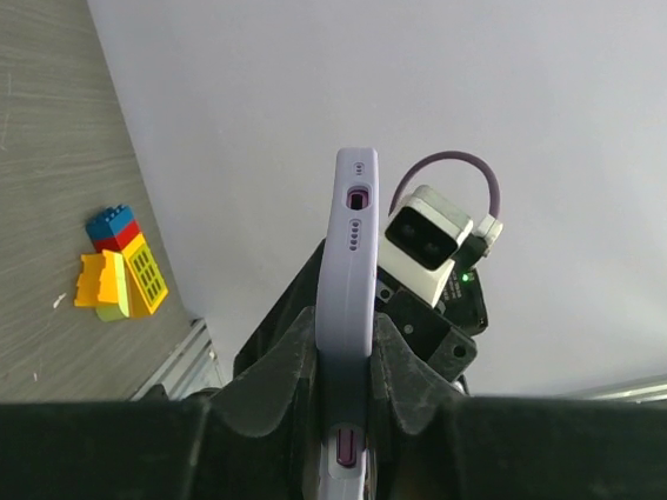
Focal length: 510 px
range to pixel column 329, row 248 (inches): 5
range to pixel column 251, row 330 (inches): 36
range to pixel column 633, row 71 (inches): 30
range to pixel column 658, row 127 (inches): 31
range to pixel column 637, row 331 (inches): 34
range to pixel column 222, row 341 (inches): 36
